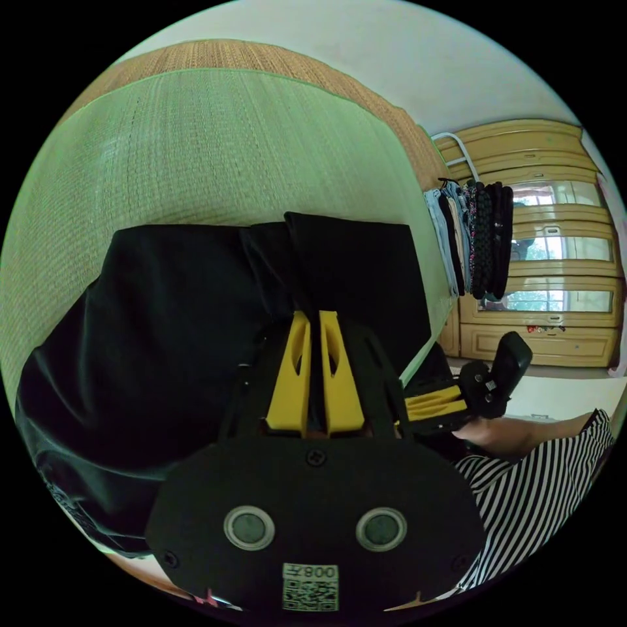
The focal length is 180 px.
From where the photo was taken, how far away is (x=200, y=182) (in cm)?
14.5

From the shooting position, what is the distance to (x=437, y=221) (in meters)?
0.563

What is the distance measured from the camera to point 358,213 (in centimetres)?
29.7

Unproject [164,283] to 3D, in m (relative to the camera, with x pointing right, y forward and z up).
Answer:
(-0.130, 0.123, 0.032)

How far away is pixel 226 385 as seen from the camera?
0.169 m

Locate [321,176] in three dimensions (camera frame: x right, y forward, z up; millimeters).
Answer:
(7, 245, 234)

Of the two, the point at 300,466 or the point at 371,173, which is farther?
the point at 371,173

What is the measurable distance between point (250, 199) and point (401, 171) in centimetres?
55.0

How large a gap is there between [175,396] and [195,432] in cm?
4.4

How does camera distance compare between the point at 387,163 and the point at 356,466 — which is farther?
the point at 387,163

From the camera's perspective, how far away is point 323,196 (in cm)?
24.8

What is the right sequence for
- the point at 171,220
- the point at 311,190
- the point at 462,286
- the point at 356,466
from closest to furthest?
the point at 356,466 < the point at 171,220 < the point at 311,190 < the point at 462,286

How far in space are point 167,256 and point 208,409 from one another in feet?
0.493

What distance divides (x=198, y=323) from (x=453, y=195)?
2.807ft

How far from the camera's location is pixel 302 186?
22.5 cm

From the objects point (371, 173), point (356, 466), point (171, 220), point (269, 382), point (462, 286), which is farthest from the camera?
point (462, 286)

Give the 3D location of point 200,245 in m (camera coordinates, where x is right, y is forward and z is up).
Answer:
(-0.106, 0.139, 0.067)

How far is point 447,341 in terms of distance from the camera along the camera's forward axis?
1737mm

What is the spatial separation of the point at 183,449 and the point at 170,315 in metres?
0.138

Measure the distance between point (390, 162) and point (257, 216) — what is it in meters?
0.494

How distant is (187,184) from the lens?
0.137 m

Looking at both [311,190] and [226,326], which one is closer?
[226,326]

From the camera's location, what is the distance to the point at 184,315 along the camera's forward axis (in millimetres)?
139
